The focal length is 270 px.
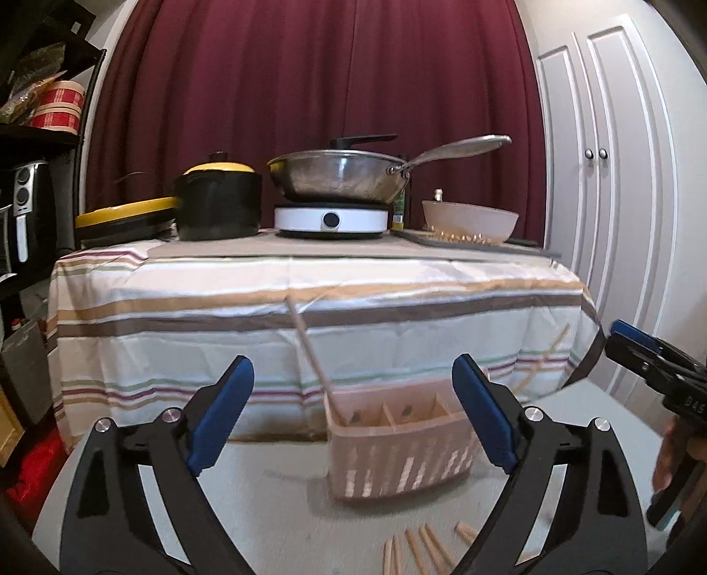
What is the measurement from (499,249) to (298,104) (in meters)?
0.770

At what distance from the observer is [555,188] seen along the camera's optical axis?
84.1 centimetres

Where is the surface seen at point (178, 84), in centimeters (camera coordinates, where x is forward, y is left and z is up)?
(61.4, 62.7, 72.1)

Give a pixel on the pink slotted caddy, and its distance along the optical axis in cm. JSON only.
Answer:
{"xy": [398, 451], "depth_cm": 21.2}

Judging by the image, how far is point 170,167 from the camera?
71.1cm

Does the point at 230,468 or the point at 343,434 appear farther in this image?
the point at 230,468

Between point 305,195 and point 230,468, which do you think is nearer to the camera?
point 230,468

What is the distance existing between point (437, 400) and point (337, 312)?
0.189 metres

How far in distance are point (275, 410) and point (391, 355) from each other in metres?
0.223

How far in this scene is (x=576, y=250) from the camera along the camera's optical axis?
30.10 inches

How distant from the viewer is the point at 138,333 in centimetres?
35.4

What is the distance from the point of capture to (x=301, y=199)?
1.654 ft

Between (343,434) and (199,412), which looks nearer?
(199,412)

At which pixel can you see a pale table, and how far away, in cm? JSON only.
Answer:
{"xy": [274, 491], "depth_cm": 24.8}

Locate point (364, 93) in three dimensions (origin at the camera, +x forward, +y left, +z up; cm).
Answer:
(75.9, -3.7, 65.7)

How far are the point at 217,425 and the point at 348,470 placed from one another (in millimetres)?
194

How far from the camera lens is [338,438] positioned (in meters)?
0.200

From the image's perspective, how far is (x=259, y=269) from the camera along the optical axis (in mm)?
410

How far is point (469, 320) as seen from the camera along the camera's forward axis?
0.433 meters
